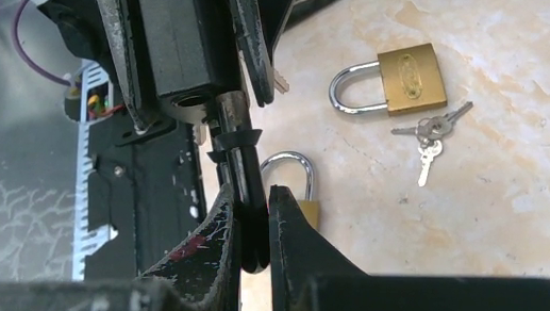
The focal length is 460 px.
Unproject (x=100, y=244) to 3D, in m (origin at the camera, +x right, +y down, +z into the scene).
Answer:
(-0.162, 0.082, 0.431)

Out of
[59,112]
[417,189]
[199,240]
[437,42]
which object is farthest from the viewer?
[59,112]

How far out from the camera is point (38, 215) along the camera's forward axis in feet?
1.546

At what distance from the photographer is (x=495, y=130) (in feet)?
1.226

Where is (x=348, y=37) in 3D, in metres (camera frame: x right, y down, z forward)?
(0.076, -0.121, 0.468)

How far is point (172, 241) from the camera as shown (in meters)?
0.414

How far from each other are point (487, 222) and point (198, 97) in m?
0.288

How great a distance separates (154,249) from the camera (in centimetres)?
41.5

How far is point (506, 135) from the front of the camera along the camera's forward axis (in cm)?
36.9

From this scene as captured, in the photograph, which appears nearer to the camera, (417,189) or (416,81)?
(417,189)

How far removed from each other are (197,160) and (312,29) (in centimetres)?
18.5

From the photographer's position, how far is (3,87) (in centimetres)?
59.5

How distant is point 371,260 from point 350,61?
199mm

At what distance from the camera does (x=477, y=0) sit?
440 mm

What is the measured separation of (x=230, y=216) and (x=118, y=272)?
33.5cm

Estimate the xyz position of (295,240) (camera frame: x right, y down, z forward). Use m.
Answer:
(0.004, 0.018, 0.097)

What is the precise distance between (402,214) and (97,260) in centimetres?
27.2

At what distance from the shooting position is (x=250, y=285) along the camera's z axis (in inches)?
3.52

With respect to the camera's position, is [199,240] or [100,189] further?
[100,189]

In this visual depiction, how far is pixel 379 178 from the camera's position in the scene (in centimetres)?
38.6

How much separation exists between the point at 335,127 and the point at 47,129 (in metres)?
0.338

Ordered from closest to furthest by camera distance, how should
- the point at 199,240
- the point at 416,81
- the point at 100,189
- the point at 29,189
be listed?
1. the point at 199,240
2. the point at 416,81
3. the point at 100,189
4. the point at 29,189

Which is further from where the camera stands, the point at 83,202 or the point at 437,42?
the point at 83,202
